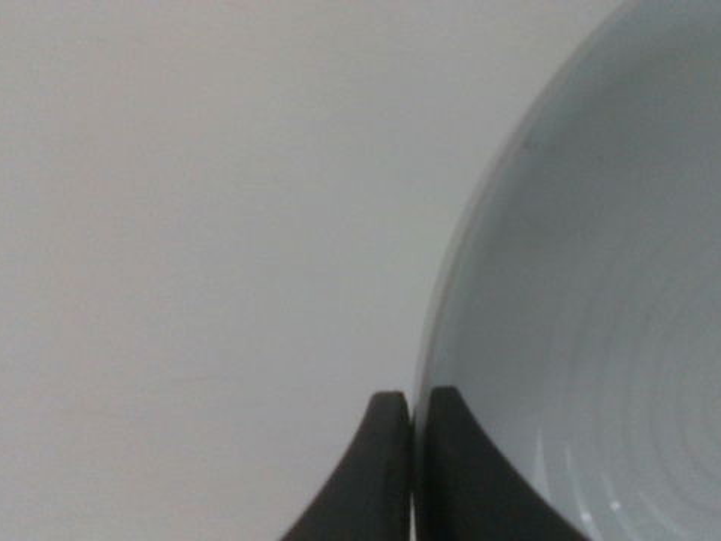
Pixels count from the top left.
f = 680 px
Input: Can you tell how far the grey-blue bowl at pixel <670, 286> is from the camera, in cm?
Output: 13.7
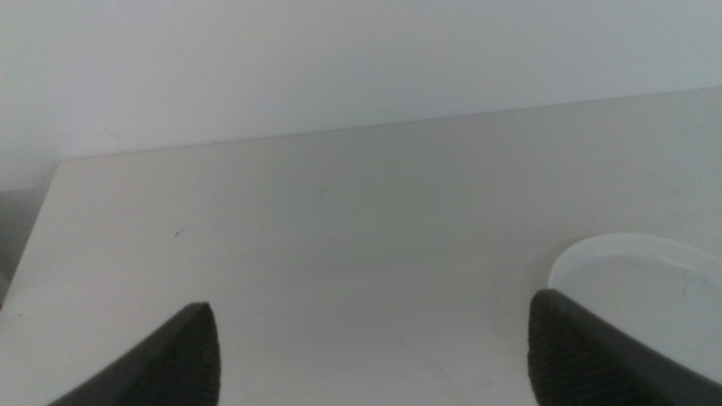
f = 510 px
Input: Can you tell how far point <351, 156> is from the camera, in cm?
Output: 62.3
